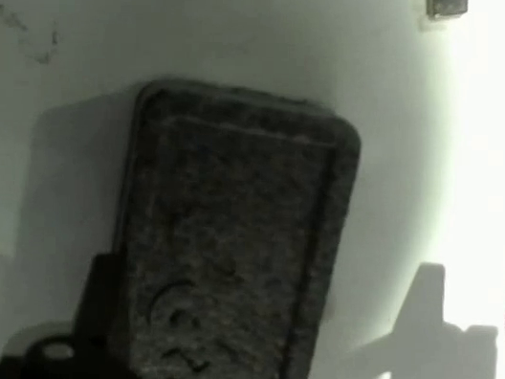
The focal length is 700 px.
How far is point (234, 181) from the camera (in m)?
0.173
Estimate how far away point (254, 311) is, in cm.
17.8
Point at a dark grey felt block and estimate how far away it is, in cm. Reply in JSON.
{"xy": [241, 167], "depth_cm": 17.2}
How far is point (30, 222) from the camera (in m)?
0.182
